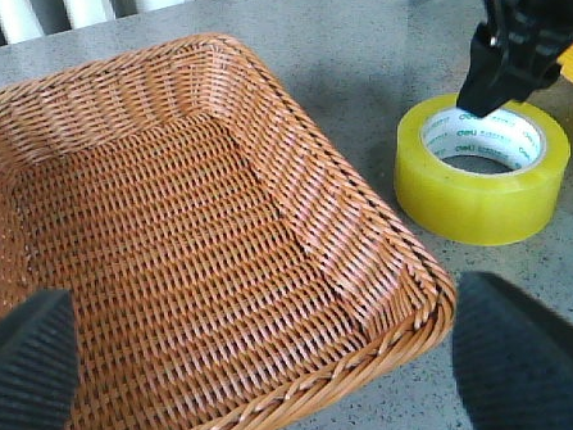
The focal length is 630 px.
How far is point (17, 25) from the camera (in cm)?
69.4
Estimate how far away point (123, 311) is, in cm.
38.6
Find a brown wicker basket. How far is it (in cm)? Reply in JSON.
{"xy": [158, 182], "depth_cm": 47.3}
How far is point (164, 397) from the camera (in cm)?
33.8
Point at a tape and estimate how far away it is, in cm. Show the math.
Pixel: (465, 207)
Opposite edges: (396, 160), (560, 182)
Size in the image = sqrt((560 - 396)**2 + (182 - 160)**2) = 165 px
Physical size ~ 10.4 cm
Depth = focal length * physical size / size in the image = 630 * 10.4 / 165 = 39.7 cm
